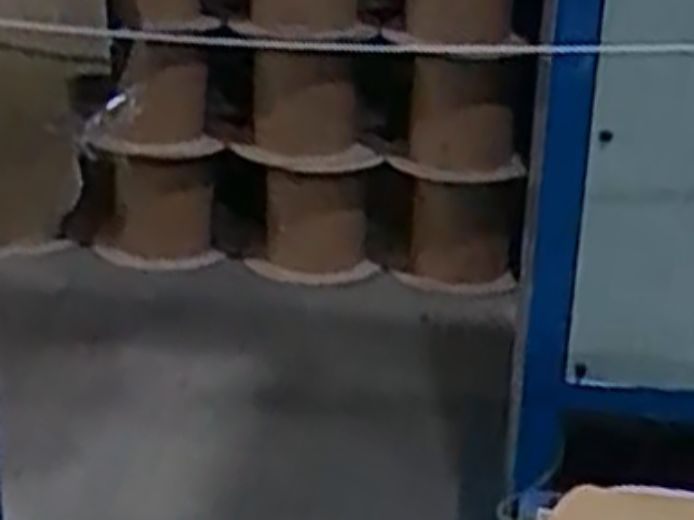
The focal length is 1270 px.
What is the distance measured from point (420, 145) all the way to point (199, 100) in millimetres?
496

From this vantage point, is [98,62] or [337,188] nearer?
[98,62]

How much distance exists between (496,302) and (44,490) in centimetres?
116.6

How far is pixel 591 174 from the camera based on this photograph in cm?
148.3

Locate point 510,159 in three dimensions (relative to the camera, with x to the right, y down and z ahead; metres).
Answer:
(0.339, -0.207, 2.601)

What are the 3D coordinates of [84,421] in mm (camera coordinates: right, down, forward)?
(-425, 262, 2101)

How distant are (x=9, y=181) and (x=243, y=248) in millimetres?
1616

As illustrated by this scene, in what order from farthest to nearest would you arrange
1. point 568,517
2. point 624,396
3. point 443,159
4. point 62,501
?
1. point 443,159
2. point 62,501
3. point 624,396
4. point 568,517

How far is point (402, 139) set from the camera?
276.2 cm

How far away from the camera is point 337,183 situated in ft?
9.439

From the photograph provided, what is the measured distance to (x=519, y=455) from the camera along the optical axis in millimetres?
1769

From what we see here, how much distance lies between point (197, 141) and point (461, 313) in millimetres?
700

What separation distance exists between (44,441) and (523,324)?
2.671ft

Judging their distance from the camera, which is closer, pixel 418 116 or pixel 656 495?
pixel 656 495

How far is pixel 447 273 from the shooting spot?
2833 millimetres

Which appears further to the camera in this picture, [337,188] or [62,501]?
[337,188]

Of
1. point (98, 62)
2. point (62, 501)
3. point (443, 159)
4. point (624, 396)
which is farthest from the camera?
point (443, 159)

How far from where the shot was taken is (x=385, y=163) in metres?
2.801

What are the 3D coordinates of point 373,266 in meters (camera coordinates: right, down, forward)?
(0.062, 0.014, 2.965)

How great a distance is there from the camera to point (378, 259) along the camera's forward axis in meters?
2.902

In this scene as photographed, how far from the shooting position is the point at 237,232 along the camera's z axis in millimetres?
2978

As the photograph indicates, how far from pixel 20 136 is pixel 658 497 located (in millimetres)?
767

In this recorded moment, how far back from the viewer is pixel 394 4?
255.9cm
